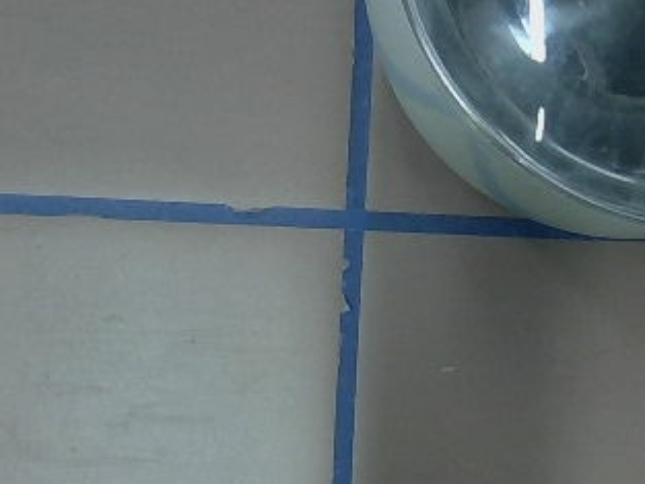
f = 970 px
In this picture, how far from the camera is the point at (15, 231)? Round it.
48cm
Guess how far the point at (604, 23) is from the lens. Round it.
42cm
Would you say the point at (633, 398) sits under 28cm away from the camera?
no
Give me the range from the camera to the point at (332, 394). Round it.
48cm
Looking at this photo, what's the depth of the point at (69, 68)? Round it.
48cm
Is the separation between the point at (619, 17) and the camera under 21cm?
no
